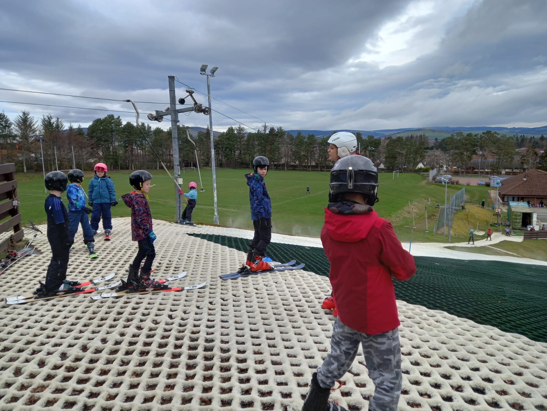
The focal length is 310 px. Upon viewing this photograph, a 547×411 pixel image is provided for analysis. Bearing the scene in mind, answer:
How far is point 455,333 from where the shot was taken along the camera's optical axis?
432cm

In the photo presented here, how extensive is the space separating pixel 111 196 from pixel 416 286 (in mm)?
8993

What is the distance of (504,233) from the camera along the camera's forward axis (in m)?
36.0

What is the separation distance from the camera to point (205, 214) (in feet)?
95.1

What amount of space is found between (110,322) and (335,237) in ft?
13.5

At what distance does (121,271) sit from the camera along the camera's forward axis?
713cm

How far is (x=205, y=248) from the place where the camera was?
926 cm

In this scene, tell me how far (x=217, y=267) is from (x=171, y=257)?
5.03 feet

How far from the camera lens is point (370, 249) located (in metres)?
2.24

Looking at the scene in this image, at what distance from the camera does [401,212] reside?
133ft

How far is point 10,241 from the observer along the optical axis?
8.55 m

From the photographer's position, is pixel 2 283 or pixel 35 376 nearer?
pixel 35 376

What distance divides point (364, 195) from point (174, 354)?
3.14 m

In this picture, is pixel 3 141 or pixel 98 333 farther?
pixel 3 141

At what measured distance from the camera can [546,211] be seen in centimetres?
4356

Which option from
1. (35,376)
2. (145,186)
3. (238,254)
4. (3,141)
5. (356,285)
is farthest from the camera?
(3,141)

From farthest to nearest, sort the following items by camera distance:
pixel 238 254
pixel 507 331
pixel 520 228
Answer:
pixel 520 228, pixel 238 254, pixel 507 331

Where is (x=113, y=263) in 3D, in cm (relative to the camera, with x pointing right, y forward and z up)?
(-401, 766, -146)

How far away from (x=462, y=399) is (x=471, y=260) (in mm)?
13871

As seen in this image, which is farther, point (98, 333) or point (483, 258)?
point (483, 258)

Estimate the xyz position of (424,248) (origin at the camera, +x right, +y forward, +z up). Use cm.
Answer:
(1023, 2069, -290)

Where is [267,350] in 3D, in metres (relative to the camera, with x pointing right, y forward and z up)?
(-0.08, 3.94, -1.87)

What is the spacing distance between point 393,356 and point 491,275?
902 cm
